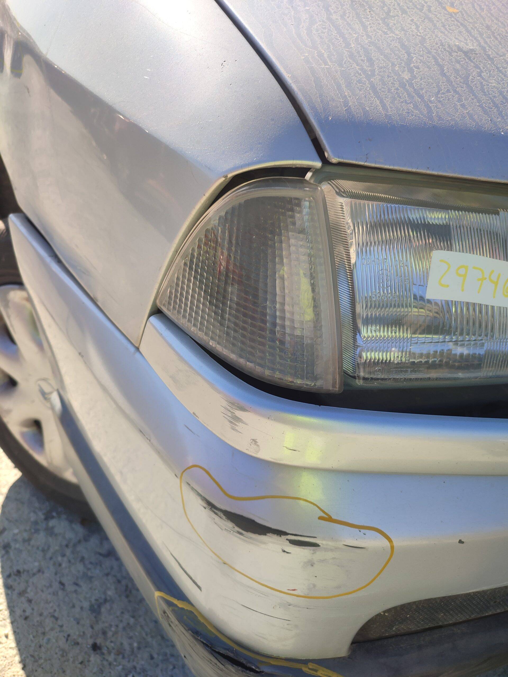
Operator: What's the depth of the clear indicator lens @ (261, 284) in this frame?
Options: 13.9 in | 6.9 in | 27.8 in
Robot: 27.8 in
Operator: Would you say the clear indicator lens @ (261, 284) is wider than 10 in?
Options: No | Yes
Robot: No
